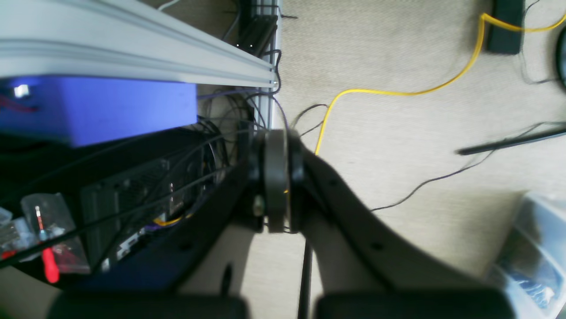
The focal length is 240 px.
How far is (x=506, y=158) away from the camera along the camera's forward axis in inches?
26.65

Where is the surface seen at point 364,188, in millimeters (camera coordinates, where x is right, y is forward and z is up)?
(252, 760, -91)

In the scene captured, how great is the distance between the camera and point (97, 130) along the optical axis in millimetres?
152

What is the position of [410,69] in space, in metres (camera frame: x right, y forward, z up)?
(0.341, 0.651, 0.242)

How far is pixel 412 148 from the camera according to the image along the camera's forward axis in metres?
0.71

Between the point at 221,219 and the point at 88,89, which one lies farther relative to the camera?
the point at 88,89

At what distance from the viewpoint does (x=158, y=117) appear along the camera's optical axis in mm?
201

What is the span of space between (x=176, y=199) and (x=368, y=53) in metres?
0.64

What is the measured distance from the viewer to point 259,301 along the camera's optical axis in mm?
937

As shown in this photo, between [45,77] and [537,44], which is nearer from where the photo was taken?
[45,77]

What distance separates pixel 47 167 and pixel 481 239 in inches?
43.33

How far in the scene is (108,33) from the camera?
167 mm

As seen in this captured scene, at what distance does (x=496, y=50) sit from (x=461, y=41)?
84mm

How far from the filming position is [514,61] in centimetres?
61.1

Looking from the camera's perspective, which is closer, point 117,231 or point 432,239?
point 117,231

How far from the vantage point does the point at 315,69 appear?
26.98 inches

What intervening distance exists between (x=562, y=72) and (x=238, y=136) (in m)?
0.88

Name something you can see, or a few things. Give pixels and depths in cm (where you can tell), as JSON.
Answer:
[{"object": "yellow cable", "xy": [398, 93]}, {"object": "aluminium rail", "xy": [132, 53], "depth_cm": 18.9}, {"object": "blue box", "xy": [97, 108], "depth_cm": 14.9}]
